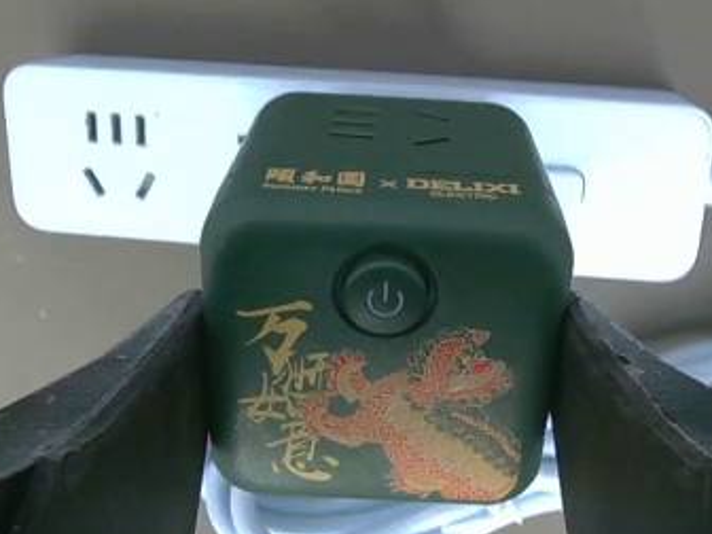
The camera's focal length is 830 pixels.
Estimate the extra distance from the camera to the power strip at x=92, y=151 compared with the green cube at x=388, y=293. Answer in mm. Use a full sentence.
The extra depth of the power strip at x=92, y=151 over the green cube at x=388, y=293 is 90 mm.

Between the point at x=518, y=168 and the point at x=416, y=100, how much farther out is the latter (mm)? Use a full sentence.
The depth of the point at x=416, y=100 minus the depth of the point at x=518, y=168 comes out to 28 mm.

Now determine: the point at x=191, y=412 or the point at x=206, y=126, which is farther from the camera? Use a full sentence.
Comparing how far the point at x=191, y=412 and the point at x=206, y=126 are from the camera, the farther is the point at x=206, y=126.

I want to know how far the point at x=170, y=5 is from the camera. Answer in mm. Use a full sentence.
The camera depth at the point at x=170, y=5 is 220 mm.

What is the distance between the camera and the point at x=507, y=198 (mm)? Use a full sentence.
The point at x=507, y=198 appears at a camera distance of 123 mm.

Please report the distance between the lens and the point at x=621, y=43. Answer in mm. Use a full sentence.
The point at x=621, y=43 sits 206 mm from the camera.

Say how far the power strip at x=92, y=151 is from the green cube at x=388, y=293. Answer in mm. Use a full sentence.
A string stretched from the power strip at x=92, y=151 to the green cube at x=388, y=293 would measure 119 mm.

